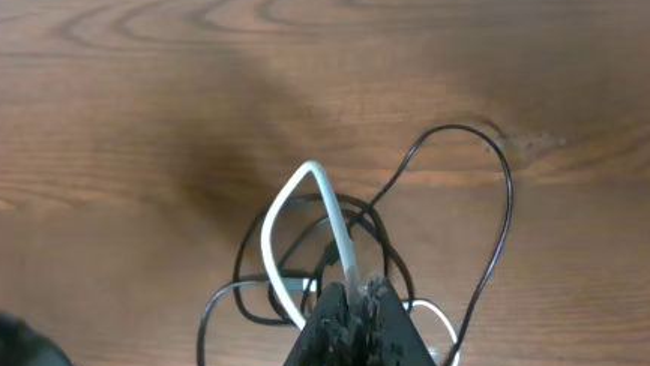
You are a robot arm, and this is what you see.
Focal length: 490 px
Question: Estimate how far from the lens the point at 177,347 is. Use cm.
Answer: 51.0 cm or so.

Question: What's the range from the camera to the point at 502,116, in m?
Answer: The camera is 0.505 m from the point at 502,116.

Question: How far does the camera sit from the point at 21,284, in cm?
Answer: 56.8 cm or so.

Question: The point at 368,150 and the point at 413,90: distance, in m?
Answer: Roughly 0.085 m in a straight line.

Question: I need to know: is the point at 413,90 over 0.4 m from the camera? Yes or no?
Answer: Yes.

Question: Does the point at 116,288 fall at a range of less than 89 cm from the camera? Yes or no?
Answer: Yes.

